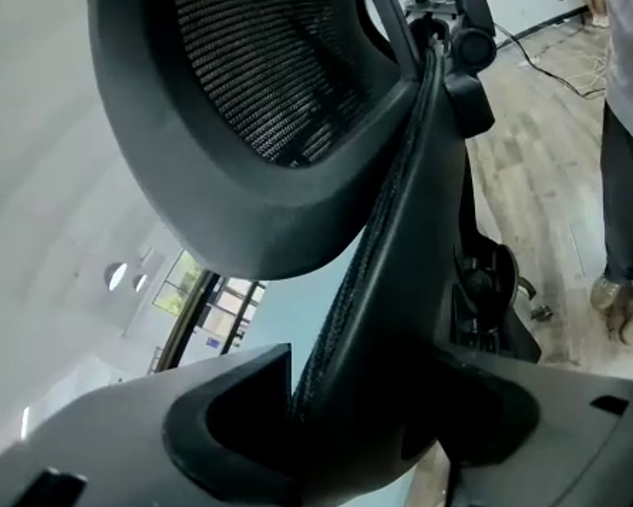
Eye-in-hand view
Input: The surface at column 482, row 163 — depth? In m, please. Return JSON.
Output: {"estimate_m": 1.376}
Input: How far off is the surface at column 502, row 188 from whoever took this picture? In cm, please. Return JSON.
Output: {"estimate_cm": 112.4}
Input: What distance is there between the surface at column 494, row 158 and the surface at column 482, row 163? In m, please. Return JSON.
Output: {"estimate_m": 0.105}
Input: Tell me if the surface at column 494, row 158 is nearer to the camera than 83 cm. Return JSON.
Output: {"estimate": false}
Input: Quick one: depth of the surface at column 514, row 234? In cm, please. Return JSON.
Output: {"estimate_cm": 94.1}
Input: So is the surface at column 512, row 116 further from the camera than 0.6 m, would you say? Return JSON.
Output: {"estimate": true}
